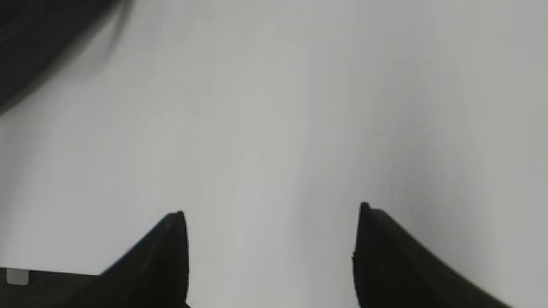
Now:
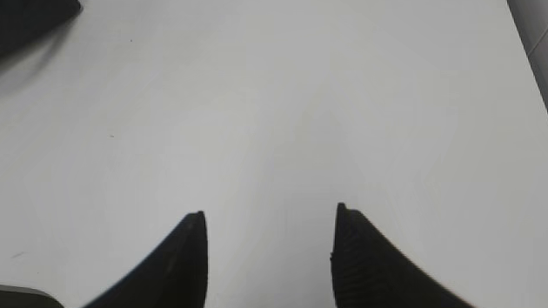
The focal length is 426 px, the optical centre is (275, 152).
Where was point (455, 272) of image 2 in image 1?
out of view
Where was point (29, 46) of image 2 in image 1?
[100, 16]
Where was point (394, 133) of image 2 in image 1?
[524, 81]
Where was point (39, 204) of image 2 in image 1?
[138, 193]
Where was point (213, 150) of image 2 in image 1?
[303, 122]
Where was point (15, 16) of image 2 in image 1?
out of view
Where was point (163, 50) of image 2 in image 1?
[237, 2]
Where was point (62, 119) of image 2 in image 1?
[145, 99]
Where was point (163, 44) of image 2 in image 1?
out of view
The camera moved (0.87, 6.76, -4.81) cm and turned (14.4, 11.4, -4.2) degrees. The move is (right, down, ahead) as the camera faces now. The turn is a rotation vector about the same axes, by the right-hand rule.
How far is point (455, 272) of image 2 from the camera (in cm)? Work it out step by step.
In image 1: out of view, so can't triangulate
Depth ≈ 36.2 cm
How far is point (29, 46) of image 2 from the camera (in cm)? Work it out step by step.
In image 1: (100, 16)
Lens distortion: small
With the camera's turn undone = (100, 16) rotated by (-14.4, -11.4, 4.2) degrees = (11, 104)
Parallax in y = 104 − 46 = 58 px
Pixels from centre = 104 − 152 = -48 px
Depth = (focal length × move down − pixels from centre × move ahead) ÷ parallax = (426 × 6.76 − (-48) × (-4.81)) ÷ 58 = (2879.76 − 230.88) ÷ 58 = 2648.88 ÷ 58 = 45.7 cm
